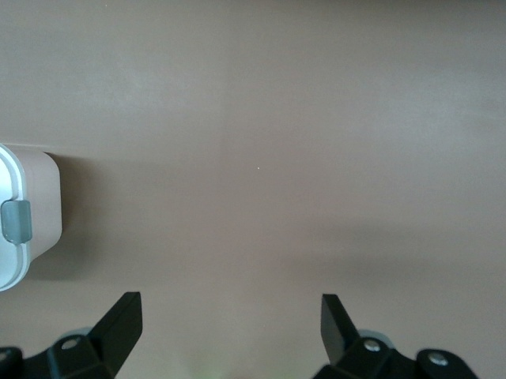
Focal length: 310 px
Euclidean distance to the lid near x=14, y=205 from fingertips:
17.3 in
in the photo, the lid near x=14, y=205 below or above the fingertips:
above
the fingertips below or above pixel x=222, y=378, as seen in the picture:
above
